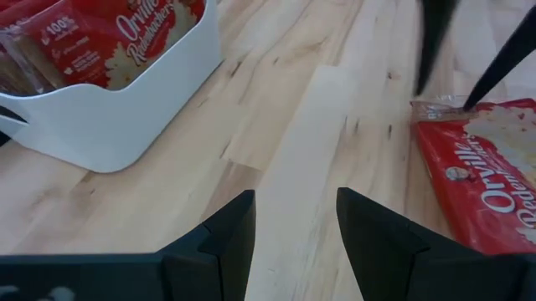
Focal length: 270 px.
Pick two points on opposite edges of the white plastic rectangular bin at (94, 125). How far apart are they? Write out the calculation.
Real size: about 18.9 cm
Opposite edges: (26, 146), (221, 58)
Size in pixels = sqrt((221 - 26)^2 + (146 - 58)^2) = 214 px
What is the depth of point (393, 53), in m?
0.30
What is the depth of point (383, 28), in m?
0.34
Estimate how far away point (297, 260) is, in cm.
15.4
